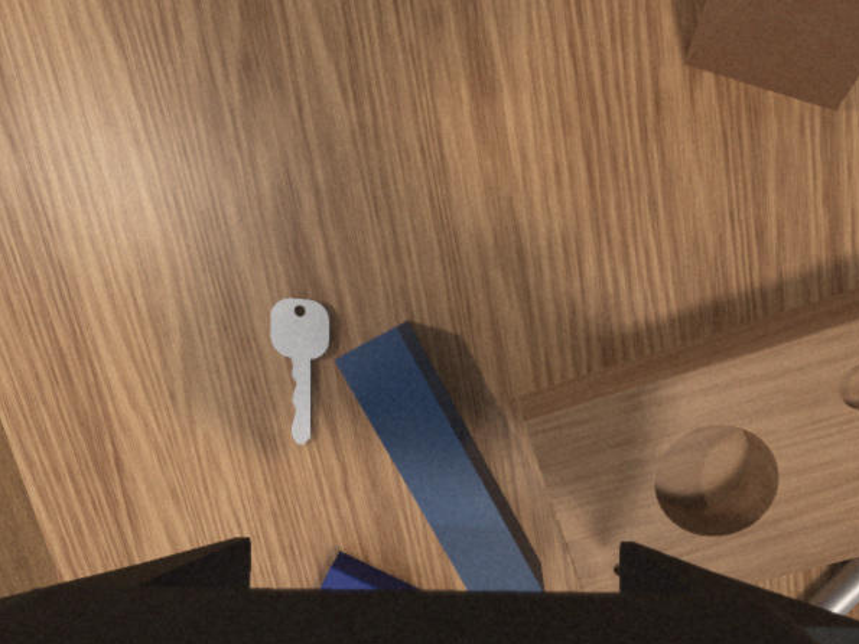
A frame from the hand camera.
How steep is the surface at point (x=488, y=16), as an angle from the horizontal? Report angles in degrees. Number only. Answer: 0
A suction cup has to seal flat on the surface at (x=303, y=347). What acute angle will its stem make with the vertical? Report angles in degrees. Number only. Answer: 0
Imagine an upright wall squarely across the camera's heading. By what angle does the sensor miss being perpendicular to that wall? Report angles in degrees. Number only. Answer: 12
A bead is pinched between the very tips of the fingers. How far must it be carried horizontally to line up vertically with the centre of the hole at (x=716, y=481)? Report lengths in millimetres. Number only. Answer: 81
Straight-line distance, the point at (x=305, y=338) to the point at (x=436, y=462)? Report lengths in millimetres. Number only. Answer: 62
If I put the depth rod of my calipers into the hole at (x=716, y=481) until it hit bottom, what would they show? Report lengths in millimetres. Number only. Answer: 16
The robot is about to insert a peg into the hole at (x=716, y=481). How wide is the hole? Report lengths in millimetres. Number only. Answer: 35
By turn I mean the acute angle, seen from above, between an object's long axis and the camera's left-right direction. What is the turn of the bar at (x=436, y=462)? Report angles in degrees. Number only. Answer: 61
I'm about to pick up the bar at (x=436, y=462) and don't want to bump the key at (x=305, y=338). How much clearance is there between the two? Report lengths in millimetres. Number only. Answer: 8
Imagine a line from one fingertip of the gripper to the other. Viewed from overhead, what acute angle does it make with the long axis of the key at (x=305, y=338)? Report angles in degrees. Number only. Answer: 87
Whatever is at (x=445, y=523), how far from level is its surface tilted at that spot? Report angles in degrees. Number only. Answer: 0
